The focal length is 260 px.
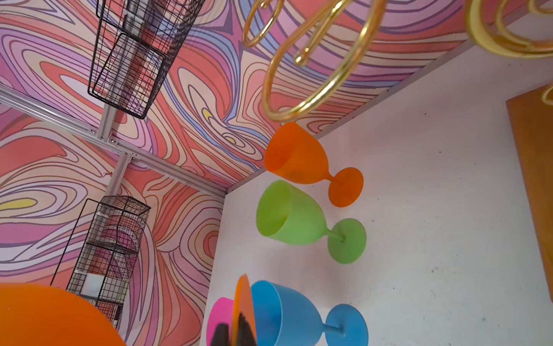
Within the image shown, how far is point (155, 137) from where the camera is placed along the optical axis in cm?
76.6

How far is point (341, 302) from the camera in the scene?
43.3 cm

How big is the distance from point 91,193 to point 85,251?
0.17 meters

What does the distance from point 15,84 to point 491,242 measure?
3.398 ft

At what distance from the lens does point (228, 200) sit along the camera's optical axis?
911 mm

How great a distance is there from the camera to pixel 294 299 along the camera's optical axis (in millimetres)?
321

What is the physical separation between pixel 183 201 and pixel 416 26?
2.486ft

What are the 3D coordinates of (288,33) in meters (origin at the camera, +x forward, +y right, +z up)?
(0.494, 0.016, 0.236)

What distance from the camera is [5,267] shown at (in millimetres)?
509

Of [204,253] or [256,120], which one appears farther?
[204,253]

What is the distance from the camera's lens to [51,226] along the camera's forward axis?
1.959 feet

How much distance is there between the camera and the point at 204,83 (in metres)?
0.59

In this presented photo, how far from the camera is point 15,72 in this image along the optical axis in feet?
1.88

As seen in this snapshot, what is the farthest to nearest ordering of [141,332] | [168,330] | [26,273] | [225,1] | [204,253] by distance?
[204,253], [168,330], [141,332], [26,273], [225,1]

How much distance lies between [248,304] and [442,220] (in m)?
0.36

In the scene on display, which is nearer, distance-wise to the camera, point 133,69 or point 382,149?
point 382,149

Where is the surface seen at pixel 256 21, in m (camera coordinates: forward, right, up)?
(0.480, -0.041, 0.254)

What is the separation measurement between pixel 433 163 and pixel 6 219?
0.93m

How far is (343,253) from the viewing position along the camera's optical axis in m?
0.47

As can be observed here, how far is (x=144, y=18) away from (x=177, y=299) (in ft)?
2.37

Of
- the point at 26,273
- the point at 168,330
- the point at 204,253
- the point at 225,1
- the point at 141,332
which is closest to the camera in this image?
the point at 225,1

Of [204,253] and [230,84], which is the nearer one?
[230,84]

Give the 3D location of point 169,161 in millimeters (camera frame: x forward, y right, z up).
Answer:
(864, -385, 37)
